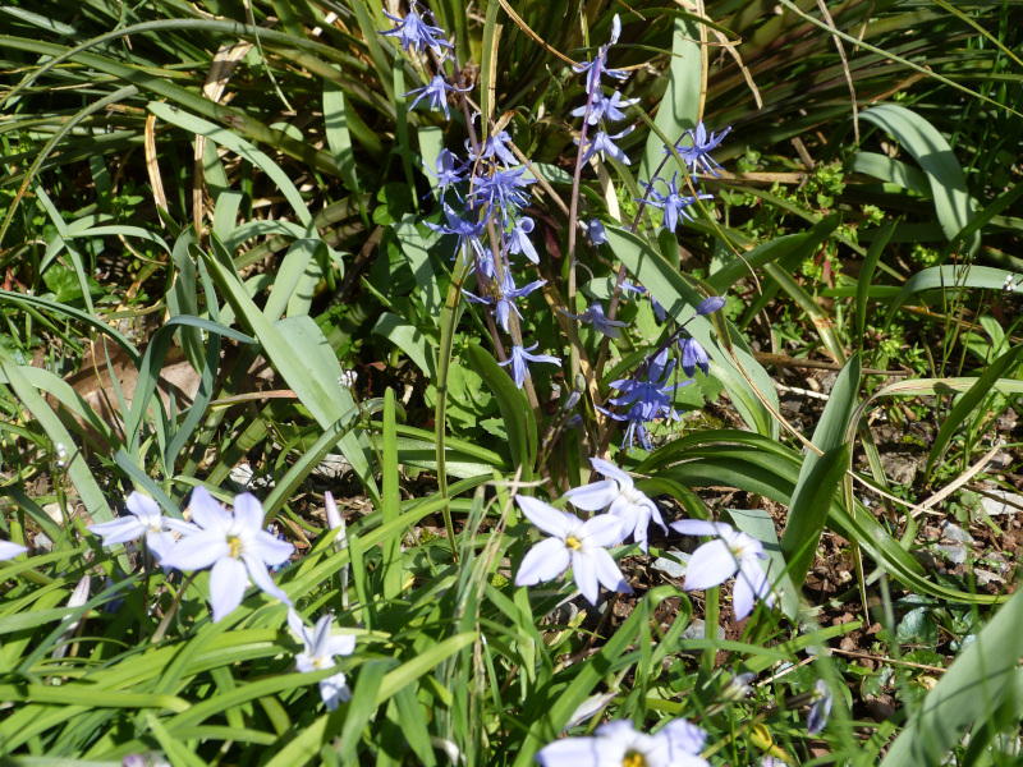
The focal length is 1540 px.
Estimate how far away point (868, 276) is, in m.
0.792
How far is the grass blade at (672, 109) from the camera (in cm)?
80.0
